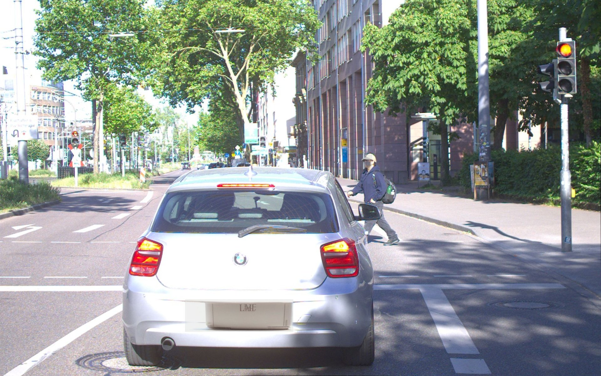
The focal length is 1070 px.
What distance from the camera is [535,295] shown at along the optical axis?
11.9 meters

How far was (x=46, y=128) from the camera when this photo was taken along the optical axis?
40379 mm

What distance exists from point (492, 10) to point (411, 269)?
874 inches

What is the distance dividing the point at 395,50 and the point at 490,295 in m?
26.9

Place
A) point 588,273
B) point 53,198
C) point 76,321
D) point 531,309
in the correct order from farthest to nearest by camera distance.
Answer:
point 53,198
point 588,273
point 531,309
point 76,321

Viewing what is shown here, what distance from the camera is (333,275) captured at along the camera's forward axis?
6.83m

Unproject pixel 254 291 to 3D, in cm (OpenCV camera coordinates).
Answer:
(-31, 74, 743)

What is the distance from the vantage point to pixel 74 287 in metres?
12.4

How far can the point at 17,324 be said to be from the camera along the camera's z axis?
9.66 metres

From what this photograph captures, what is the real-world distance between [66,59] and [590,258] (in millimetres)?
51736

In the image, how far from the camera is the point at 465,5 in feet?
122

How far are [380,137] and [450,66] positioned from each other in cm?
2980

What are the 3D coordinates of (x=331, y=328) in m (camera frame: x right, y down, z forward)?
(0.22, 0.92, 6.92)

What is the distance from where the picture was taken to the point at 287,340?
692 cm

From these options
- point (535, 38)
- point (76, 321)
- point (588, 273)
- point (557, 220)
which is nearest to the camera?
point (76, 321)

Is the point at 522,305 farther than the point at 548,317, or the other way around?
the point at 522,305

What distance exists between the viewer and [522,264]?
1554cm

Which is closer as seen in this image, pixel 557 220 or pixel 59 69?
pixel 557 220

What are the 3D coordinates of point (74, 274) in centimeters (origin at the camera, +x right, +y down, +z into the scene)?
(-294, 117, 1407)

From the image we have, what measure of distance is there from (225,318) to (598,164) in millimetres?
21638

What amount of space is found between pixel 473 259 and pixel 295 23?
6206cm

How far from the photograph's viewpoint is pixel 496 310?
10.7 meters

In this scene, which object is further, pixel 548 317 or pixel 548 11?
pixel 548 11
